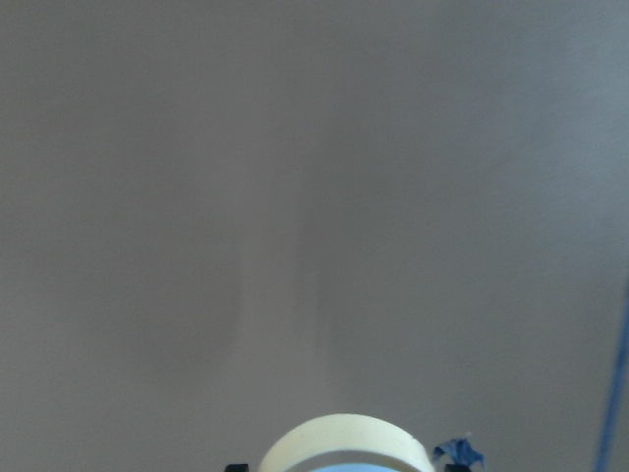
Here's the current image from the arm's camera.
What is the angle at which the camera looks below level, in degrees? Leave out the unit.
73
